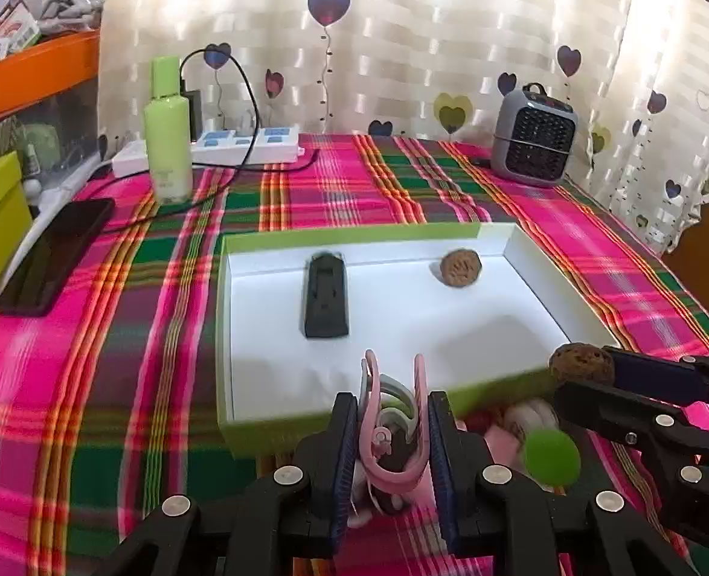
- Estimate the camera's range to the point at x=223, y=125. Say it as you would aloud.
- Five hundred fifty-seven millimetres
- Estimate the camera's range to the point at x=572, y=272. Say it as you would aloud.
- Three hundred fourteen millimetres
- Estimate the camera's range to the point at x=146, y=264. Say it as you would aloud.
- Two hundred seventy-three millimetres
- Estimate the camera's range to the point at x=577, y=197. Say it as you would aloud.
- Four hundred eighty millimetres
- Estimate the camera's range to the point at x=333, y=187. Say it as you would aloud.
- Three hundred ninety-six millimetres
- Estimate the camera's range to the point at x=667, y=316. Say it as you would aloud.
- Two hundred seventy-eight millimetres
- What's the length of the vector from the point at x=333, y=187 to the point at x=223, y=125? Say it as you would aloud.
- Three hundred five millimetres
